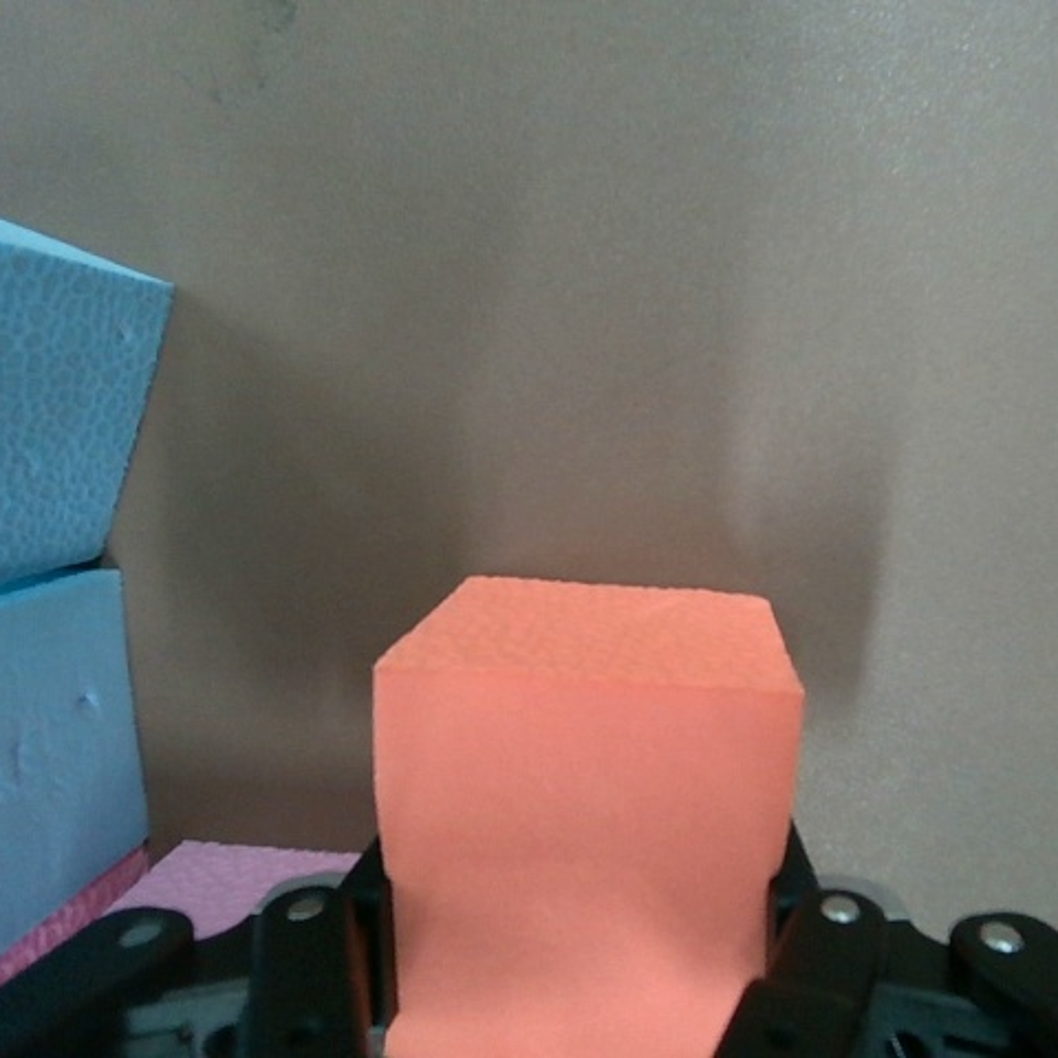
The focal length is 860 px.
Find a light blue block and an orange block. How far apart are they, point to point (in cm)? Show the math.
Light blue block: at (40, 799), depth ≈ 15.6 cm
Orange block: at (585, 750), depth ≈ 11.5 cm
Offset across the image ≈ 10.5 cm
Depth offset = 15.6 − 11.5 = 4.1 cm
Straight-line distance = √(offset across the image² + depth offset²) = √(10.5² + 4.1²) = 11.3 cm
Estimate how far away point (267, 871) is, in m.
0.18
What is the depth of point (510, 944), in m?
0.12
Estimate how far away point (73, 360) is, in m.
0.15
